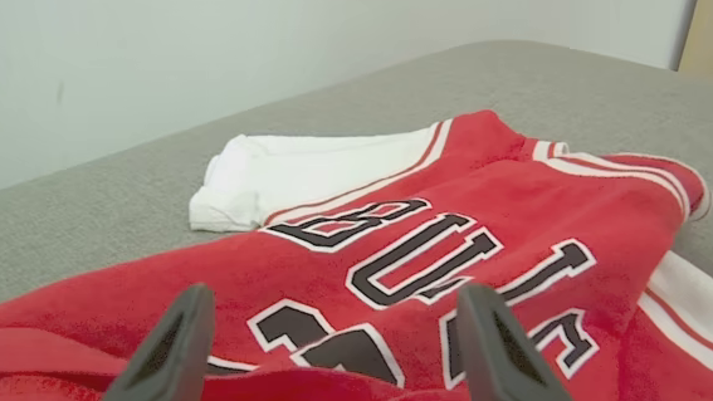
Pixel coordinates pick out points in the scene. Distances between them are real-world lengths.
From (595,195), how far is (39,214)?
0.276 meters

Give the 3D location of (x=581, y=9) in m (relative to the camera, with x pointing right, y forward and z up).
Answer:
(0.368, 1.054, 0.315)

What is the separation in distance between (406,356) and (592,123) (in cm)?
30.0

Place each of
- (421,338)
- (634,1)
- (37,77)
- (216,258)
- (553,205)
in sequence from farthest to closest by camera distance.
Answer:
(634,1) → (37,77) → (553,205) → (216,258) → (421,338)

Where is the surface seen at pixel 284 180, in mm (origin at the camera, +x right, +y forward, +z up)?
(-39, 327, 11)

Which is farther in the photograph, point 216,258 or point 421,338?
point 216,258

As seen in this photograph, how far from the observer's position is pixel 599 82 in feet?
1.757

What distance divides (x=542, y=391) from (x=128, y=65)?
550 millimetres

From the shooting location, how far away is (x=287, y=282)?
223 mm

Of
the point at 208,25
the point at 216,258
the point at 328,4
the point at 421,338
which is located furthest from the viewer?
the point at 328,4

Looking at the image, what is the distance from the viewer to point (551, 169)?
0.283 metres

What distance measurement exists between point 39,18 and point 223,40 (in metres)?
0.177

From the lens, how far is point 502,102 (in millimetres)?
480

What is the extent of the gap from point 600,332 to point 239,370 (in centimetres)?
12.6

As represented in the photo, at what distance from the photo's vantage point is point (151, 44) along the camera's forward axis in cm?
56.7

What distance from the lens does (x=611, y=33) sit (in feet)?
3.792

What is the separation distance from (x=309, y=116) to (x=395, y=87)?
0.331 feet

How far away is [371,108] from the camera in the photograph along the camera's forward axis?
48.2 centimetres

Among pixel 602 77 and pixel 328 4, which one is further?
pixel 328 4

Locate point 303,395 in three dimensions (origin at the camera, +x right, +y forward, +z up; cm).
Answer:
(-1.6, 17.3, -5.6)

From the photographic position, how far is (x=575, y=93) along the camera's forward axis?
50.7cm

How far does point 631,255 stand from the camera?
0.220 m
